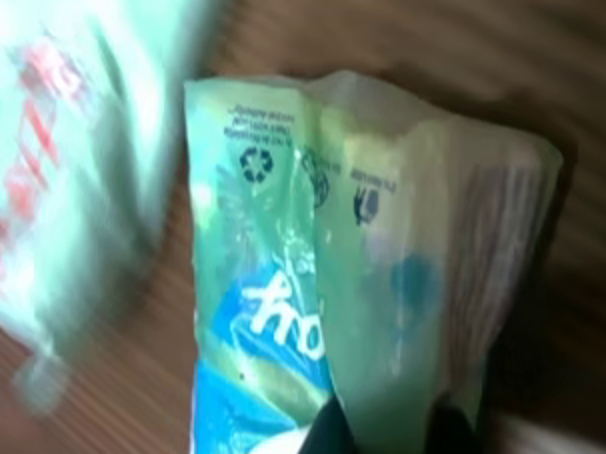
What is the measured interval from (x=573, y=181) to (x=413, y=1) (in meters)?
0.036

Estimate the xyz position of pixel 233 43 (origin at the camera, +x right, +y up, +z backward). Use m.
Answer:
(-0.012, 0.032, -0.115)

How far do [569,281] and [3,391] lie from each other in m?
0.149

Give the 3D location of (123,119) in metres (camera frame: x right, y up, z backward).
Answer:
(-0.029, 0.018, -0.115)

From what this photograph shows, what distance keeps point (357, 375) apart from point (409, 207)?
22mm

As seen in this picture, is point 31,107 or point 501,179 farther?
point 31,107

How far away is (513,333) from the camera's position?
0.318 ft

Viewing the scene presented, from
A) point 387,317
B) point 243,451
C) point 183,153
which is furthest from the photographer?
point 183,153

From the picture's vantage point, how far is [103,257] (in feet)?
0.408

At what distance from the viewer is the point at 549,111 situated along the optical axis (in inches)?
3.40

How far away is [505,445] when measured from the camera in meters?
0.102

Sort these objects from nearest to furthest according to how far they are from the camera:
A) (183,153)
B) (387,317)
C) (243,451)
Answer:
1. (387,317)
2. (243,451)
3. (183,153)

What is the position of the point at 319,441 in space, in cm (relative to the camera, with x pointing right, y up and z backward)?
(0.2, -2.6, -8.2)

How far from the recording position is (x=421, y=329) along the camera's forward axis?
7.7 centimetres

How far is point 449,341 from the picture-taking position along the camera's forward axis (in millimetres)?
82

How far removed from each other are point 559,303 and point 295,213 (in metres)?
0.041

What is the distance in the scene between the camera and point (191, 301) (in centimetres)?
13.5

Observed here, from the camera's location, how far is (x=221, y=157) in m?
0.094

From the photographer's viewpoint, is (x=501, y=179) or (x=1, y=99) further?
(x=1, y=99)

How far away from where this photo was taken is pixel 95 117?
0.374ft

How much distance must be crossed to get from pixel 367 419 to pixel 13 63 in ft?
0.270

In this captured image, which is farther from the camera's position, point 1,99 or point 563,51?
point 1,99
